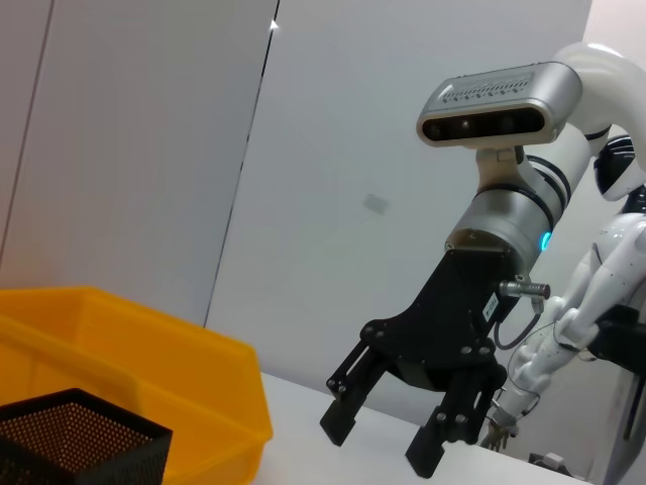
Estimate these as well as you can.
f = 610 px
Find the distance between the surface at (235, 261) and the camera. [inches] Roughly 34.3 inches from the viewpoint.
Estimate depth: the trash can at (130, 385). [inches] 14.5 inches from the camera.
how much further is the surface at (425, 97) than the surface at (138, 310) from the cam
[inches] Depth difference is 10.5 inches.
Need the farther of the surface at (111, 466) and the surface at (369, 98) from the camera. I think the surface at (369, 98).
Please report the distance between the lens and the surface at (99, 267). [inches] Estimated at 24.1 inches.
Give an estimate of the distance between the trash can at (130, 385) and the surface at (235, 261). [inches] 20.0 inches or so.
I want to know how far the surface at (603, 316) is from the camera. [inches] Estimated at 75.4 inches.
